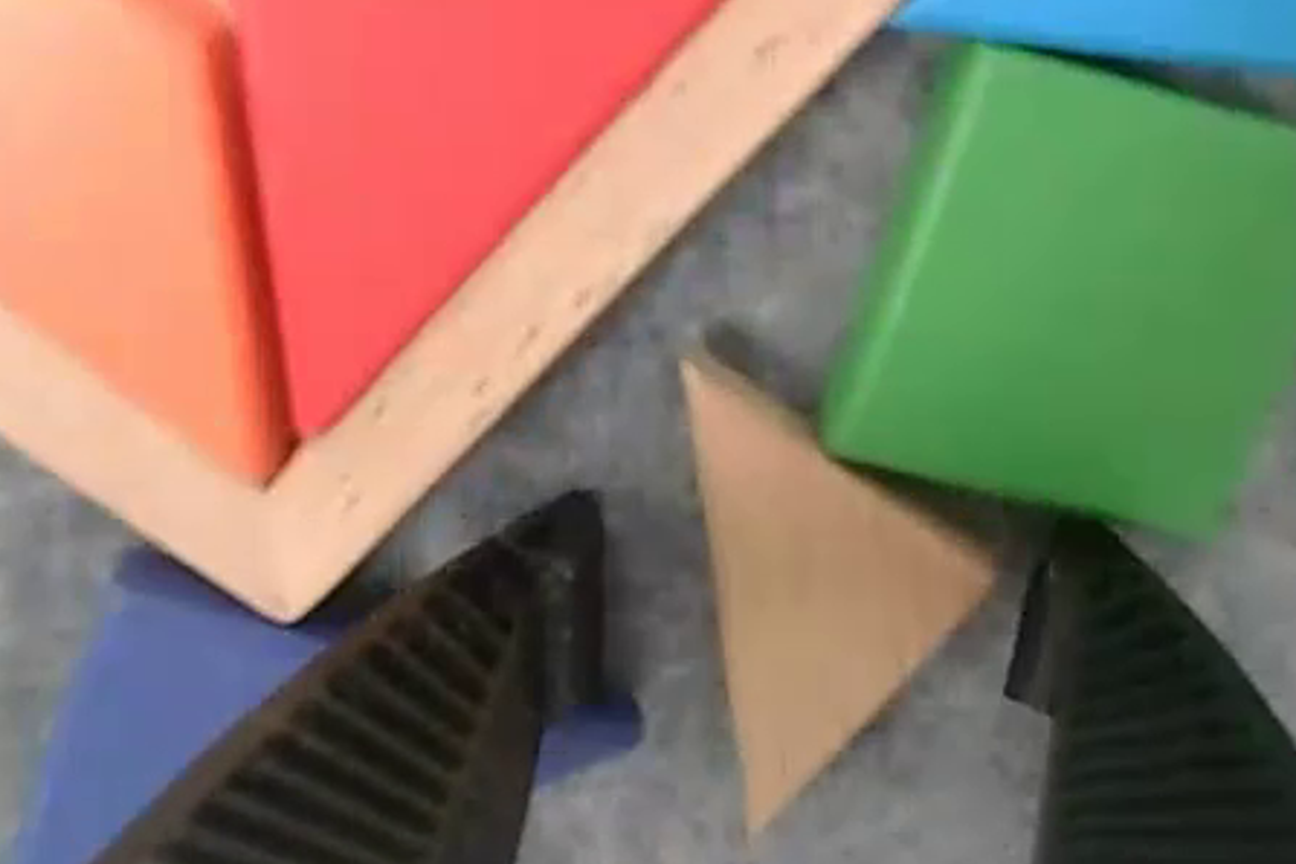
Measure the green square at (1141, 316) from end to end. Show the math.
Physical span ≈ 3.7 cm
Edges: (888, 232), (1295, 368)
Apparent span = √((1295 − 888)² + (368 − 232)²) = 429 px
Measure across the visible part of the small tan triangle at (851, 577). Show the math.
Physical span ≈ 2.4 cm
Edges: (717, 597), (987, 558)
Apparent span = √((987 − 717)² + (597 − 558)²) = 273 px
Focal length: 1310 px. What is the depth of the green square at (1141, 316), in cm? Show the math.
Distance = focal length × physical span ÷ apparent span = 1310 × 3.7 ÷ 429 = 11.3 cm
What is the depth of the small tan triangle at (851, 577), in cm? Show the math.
Distance = focal length × physical span ÷ apparent span = 1310 × 2.4 ÷ 273 = 11.5 cm
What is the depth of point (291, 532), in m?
0.11
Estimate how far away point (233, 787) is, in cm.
8.9
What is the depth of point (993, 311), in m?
0.11
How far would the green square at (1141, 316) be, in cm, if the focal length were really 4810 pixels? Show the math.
Distance = focal length × physical span ÷ apparent span = 4810 × 3.7 ÷ 429 = 41.5 cm
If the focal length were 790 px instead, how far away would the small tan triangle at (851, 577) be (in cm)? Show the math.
Distance = focal length × physical span ÷ apparent span = 790 × 2.4 ÷ 273 = 6.9 cm
